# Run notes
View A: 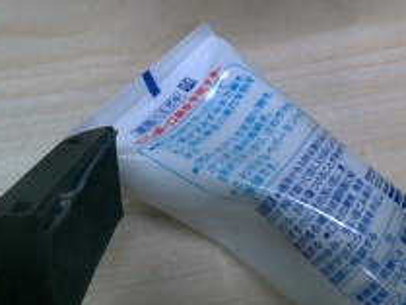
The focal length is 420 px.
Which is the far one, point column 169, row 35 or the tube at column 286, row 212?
Point column 169, row 35
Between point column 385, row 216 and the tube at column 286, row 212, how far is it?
0.9 inches
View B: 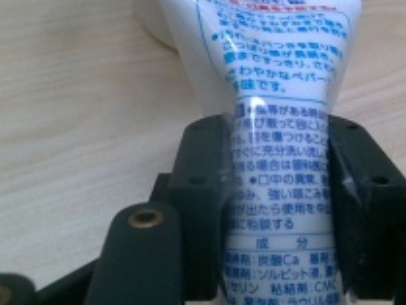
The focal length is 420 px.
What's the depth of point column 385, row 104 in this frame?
7.5 inches
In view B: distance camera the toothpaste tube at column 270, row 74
3.4 inches
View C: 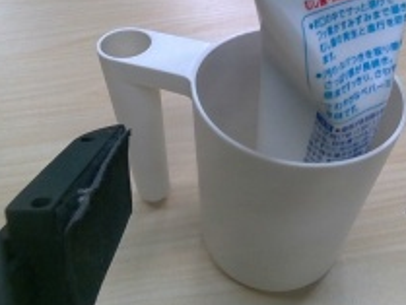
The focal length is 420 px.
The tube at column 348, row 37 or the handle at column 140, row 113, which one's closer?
The tube
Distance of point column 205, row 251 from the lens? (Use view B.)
3.0 inches
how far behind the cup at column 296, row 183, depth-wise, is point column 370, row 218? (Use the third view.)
3.7 inches
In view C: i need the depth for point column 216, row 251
7.7 inches
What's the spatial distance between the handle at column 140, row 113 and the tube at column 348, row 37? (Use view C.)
3.7 inches
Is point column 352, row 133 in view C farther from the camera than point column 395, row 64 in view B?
No
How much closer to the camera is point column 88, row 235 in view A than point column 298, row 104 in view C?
2.1 inches
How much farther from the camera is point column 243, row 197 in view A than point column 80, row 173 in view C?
0.8 inches
